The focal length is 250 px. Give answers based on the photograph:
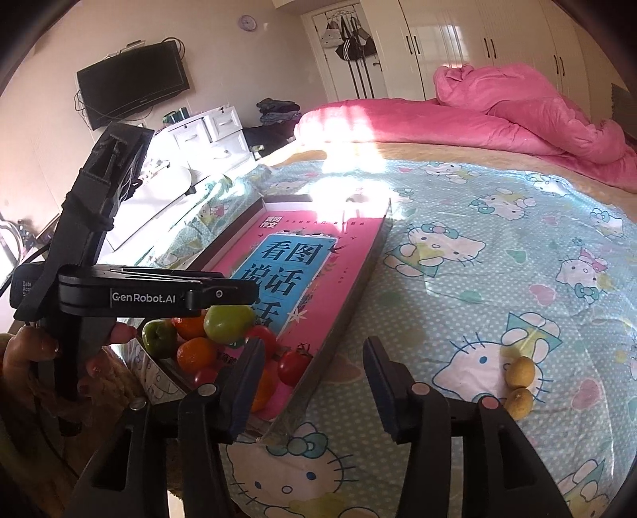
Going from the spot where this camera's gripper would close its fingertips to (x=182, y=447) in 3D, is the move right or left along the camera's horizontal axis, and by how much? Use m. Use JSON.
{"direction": "left", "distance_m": 0.036}

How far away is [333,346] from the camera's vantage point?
185mm

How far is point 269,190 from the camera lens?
50.0 centimetres

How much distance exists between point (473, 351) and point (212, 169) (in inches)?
60.58

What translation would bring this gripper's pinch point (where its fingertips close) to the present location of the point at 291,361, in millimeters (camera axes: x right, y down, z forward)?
(-19, 22, 38)

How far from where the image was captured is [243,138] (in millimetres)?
1417

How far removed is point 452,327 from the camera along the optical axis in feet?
0.59

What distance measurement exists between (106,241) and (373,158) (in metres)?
1.15

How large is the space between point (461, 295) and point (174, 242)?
0.49m

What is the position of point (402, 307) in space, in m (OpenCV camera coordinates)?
(0.078, 0.026, 0.210)

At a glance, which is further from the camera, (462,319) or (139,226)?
(139,226)

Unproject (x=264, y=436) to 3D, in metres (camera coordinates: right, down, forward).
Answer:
(-0.032, 0.097, 0.127)

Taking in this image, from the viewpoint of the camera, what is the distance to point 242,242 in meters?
0.35

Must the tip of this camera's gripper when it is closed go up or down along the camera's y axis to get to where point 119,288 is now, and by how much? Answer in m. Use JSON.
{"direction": "up", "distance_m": 0.032}

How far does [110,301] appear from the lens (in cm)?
8.1

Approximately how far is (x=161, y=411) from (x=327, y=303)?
7.15 inches

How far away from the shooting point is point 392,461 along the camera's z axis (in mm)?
121

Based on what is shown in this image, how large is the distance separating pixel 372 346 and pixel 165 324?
0.677 ft

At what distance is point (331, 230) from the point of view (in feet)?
1.03

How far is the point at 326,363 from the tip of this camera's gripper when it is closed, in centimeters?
6.0

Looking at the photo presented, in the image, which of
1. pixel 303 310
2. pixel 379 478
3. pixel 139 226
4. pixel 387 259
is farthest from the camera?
pixel 139 226

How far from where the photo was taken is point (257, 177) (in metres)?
0.55

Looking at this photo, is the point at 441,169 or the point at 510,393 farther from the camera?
the point at 441,169

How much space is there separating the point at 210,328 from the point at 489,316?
0.25 meters

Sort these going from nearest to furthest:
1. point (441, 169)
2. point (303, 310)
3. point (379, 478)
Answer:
point (379, 478) → point (303, 310) → point (441, 169)

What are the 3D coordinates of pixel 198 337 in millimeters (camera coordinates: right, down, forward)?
(-108, 54, 202)
